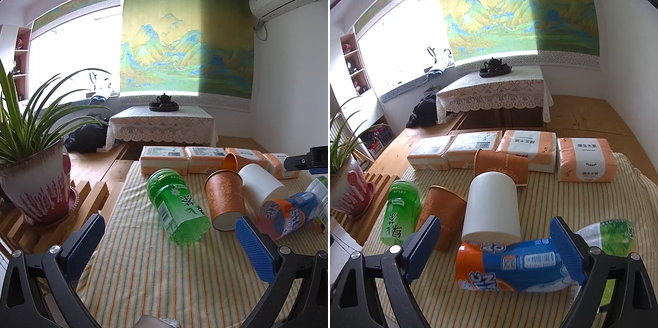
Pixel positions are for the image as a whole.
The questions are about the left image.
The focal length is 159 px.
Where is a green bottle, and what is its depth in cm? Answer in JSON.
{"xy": [176, 206], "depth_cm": 20.6}
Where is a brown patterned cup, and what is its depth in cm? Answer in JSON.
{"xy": [224, 195], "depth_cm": 22.8}
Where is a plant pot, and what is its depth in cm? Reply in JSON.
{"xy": [38, 183], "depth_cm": 18.1}
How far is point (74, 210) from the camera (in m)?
0.28
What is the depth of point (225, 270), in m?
0.17
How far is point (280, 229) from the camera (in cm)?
18.2
